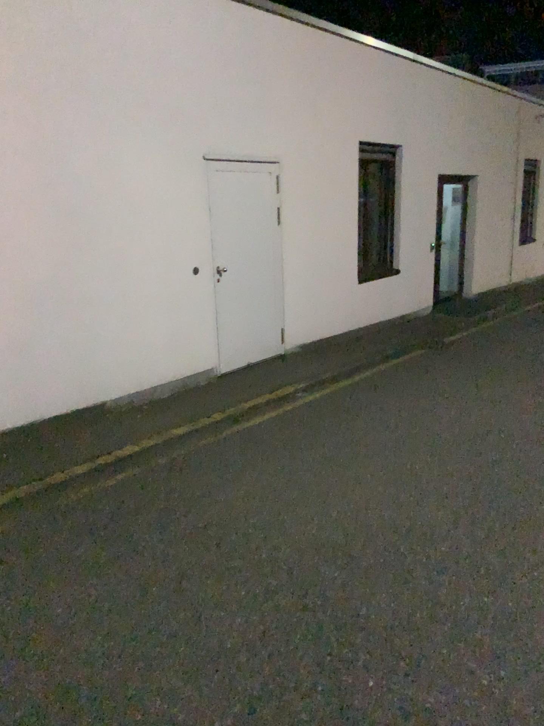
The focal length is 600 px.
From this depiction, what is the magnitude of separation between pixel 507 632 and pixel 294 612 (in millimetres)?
813

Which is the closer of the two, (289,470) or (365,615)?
(365,615)

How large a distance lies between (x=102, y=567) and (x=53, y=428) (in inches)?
79.9

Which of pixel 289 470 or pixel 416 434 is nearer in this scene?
pixel 289 470

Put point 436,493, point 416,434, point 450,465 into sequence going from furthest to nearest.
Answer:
point 416,434, point 450,465, point 436,493

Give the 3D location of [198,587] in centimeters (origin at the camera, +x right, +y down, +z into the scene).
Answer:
(-32, 102, 263)

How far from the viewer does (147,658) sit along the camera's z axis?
2.19 meters

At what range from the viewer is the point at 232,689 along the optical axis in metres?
2.03

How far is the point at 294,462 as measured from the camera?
403 cm

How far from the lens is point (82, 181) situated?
177 inches

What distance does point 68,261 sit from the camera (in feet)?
14.6

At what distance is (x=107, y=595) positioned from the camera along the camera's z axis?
2.59 metres

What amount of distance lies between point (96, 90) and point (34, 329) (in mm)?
1853

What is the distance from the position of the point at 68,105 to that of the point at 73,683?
3.78 meters

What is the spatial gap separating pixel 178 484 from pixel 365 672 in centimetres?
191

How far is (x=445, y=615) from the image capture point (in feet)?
7.76

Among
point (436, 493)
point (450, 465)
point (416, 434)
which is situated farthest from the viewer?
point (416, 434)

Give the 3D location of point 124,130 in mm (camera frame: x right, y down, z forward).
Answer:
(-1159, -1779, 4754)

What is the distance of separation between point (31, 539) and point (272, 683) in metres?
1.66

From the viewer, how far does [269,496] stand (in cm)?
352

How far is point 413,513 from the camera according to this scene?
322 centimetres

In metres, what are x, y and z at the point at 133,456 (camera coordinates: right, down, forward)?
(-0.97, 0.72, 4.23)
